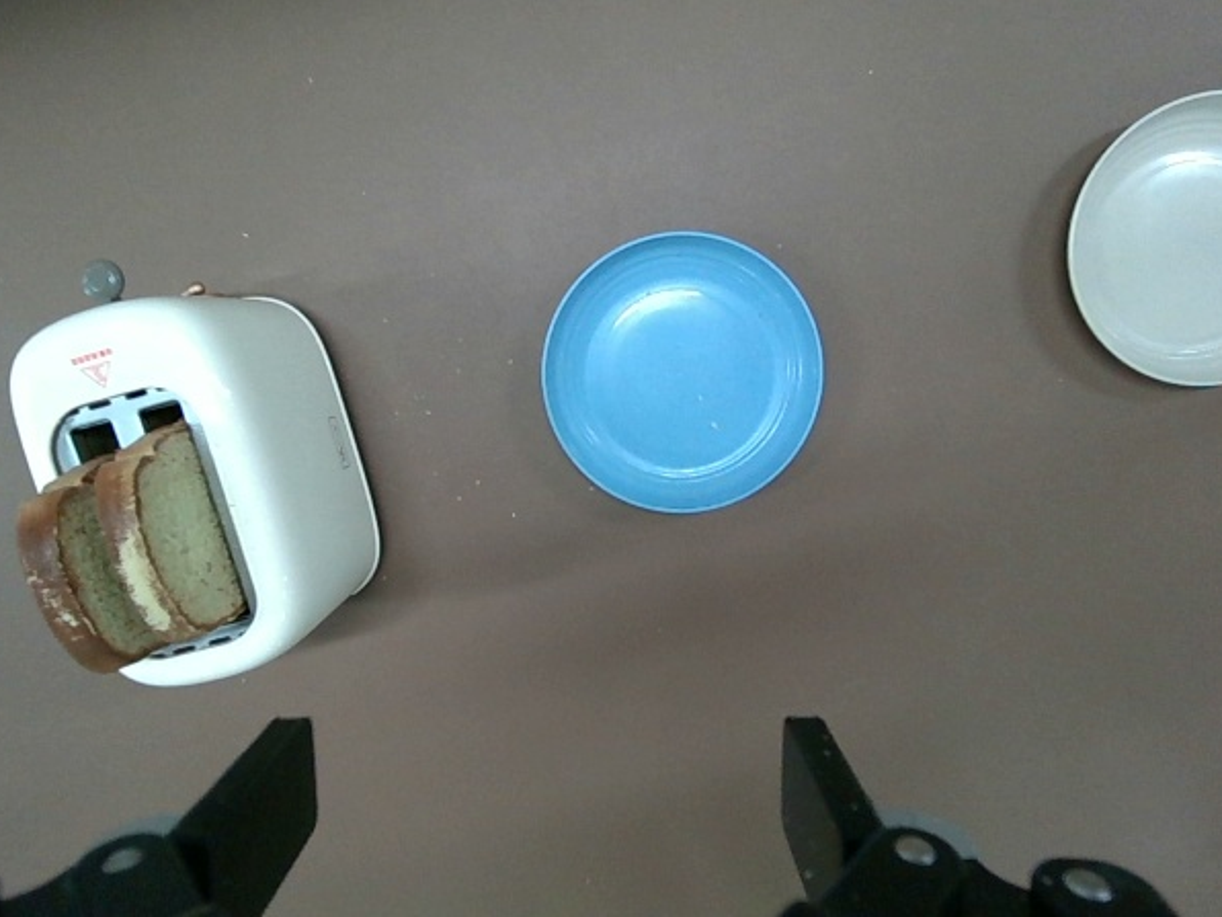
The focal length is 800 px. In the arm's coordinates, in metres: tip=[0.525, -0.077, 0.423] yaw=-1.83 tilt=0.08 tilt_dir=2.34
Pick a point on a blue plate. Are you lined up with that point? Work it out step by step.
Blue plate: at (683, 351)
Where the gripper would land: (613, 424)
Error right in the image ≈ 0.052 m
Error up in the image ≈ 0.052 m
Image right, in the arm's axes = (cos(yaw), sin(yaw)) = (cos(-1.83), sin(-1.83)) = (-0.256, -0.967)
Image up, in the arm's axes = (-sin(yaw), cos(yaw)) = (0.967, -0.256)
Move = error right × image right + error up × image up = 0.052 × (-0.256, -0.967) + 0.052 × (0.967, -0.256) = (0.037, -0.064) m
Target = tip + move = (0.525, -0.077) + (0.037, -0.064) = (0.562, -0.141) m
Distance to move = √(0.037² + (-0.064)²) = 0.074 m
Lined up (within 0.02 m)? 0.074 ≥ 0.02, so no
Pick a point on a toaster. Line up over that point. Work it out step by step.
Toaster: at (128, 368)
Where the gripper would land: (613, 424)
Error right in the image ≈ -0.261 m
Error up in the image ≈ 0.060 m
Image right, in the arm's axes = (cos(yaw), sin(yaw)) = (cos(-1.83), sin(-1.83)) = (-0.256, -0.967)
Image up, in the arm's axes = (-sin(yaw), cos(yaw)) = (0.967, -0.256)
Move = error right × image right + error up × image up = -0.261 × (-0.256, -0.967) + 0.060 × (0.967, -0.256) = (0.125, 0.237) m
Target = tip + move = (0.525, -0.077) + (0.125, 0.237) = (0.650, 0.160) m
Distance to move = √(0.125² + 0.237²) = 0.268 m
Lined up before moving (within 0.02 m)? 0.268 ≥ 0.02, so no
